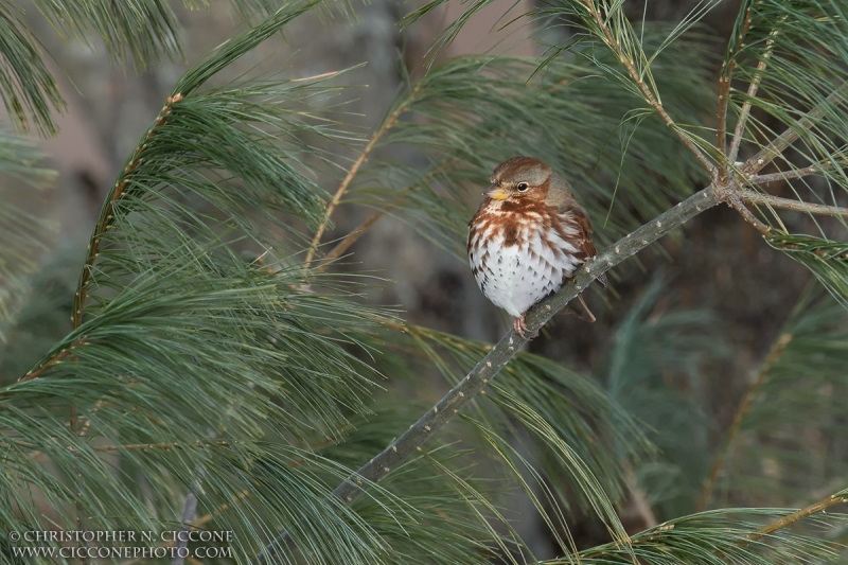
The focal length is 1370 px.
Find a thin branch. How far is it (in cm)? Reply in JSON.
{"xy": [502, 356], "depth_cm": 98.4}
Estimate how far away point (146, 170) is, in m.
0.987
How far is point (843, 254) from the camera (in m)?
0.892
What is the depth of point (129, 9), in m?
1.060
